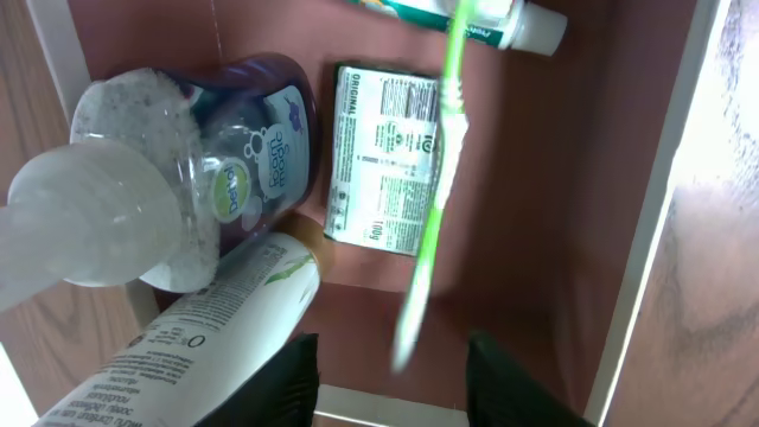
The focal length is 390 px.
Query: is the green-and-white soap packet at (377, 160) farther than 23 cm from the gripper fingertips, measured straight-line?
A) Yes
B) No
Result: B
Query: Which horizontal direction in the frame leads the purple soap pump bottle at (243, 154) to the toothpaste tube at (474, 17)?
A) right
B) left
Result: A
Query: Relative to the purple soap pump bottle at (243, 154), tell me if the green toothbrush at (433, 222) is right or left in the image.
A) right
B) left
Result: A
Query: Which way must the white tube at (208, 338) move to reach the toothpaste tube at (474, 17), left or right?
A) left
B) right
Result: B
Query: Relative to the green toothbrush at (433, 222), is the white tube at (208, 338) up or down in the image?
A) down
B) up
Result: A
